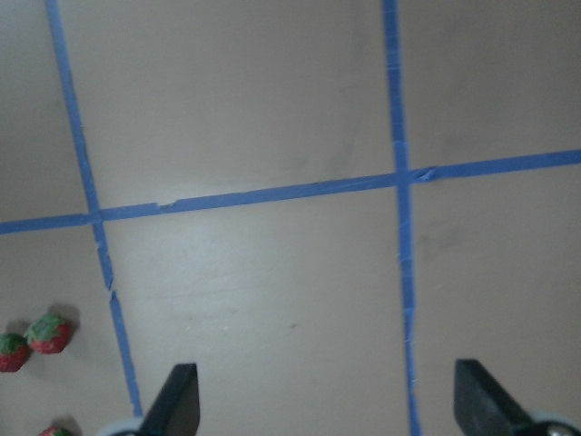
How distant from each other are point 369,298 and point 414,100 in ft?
0.600

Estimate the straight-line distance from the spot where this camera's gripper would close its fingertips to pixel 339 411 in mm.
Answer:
301

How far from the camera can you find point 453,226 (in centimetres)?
37.4

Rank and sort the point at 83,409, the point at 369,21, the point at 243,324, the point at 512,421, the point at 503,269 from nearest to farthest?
the point at 512,421
the point at 369,21
the point at 503,269
the point at 243,324
the point at 83,409

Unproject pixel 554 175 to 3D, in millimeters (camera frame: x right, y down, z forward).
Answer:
(223, -37, 357)

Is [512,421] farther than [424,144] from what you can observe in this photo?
No

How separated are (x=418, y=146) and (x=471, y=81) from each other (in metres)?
0.067

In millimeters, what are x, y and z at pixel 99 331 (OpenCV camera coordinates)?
(-201, 117, 440)

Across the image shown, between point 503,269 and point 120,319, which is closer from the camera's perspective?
point 503,269

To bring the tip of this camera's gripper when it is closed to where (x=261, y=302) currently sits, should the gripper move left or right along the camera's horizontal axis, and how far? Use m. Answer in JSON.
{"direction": "left", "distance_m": 0.042}

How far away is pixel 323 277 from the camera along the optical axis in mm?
399

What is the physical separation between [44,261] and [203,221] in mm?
179

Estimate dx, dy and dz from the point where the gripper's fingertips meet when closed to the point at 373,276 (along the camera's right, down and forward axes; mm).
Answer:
(64, -5, 232)

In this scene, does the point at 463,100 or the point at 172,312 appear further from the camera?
the point at 172,312

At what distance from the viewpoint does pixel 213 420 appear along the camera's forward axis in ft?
1.465

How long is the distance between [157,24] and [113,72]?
0.061 metres

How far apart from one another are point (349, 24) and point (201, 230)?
0.226 meters

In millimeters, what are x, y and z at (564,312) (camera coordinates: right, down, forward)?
(244, 83, 377)

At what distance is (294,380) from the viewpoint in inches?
16.73

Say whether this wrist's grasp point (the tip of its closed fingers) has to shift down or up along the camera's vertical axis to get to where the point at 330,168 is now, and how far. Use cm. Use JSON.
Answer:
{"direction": "up", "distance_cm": 10.4}

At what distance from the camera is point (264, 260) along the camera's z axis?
1.323 feet

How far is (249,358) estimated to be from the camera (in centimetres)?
42.6

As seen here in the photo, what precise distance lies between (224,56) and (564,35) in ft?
0.921

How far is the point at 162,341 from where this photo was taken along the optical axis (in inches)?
17.10

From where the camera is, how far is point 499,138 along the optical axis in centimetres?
35.6

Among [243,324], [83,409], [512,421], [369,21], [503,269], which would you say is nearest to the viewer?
[512,421]

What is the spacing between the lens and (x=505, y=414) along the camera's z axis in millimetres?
111
